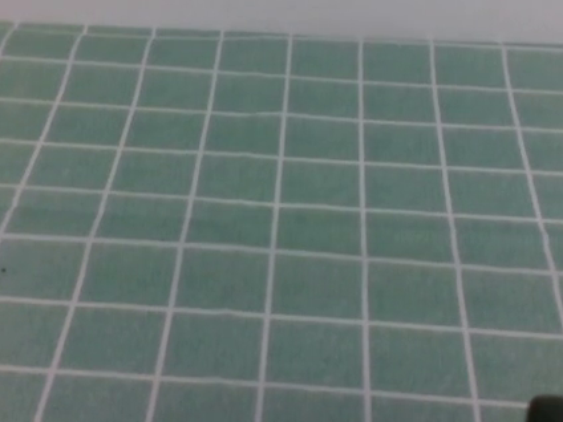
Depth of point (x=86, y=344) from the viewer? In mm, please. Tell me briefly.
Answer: Relative to the camera, point (x=86, y=344) sits at a depth of 380 millimeters.
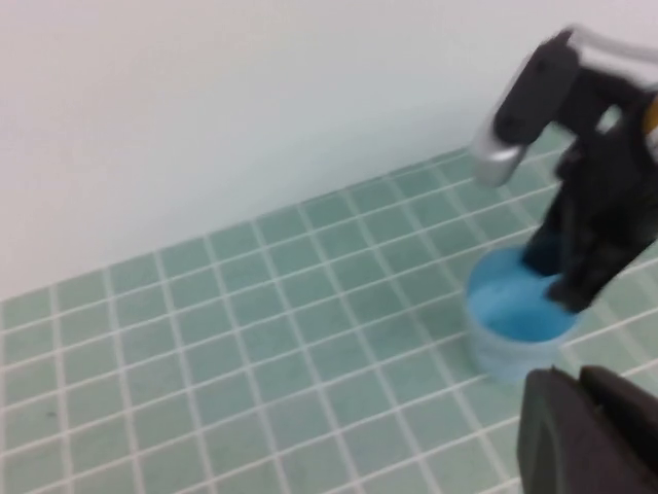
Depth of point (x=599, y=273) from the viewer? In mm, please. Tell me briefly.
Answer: Relative to the camera, point (x=599, y=273) sits at a depth of 363 millimeters.
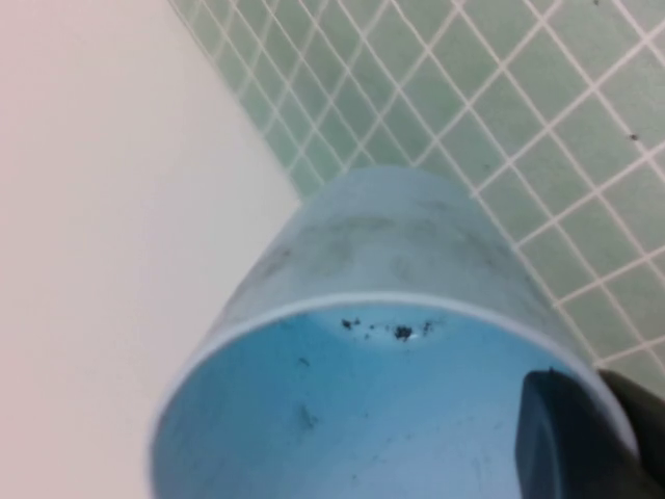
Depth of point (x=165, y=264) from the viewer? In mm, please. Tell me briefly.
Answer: Relative to the camera, point (x=165, y=264) sits at a depth of 570 millimeters.
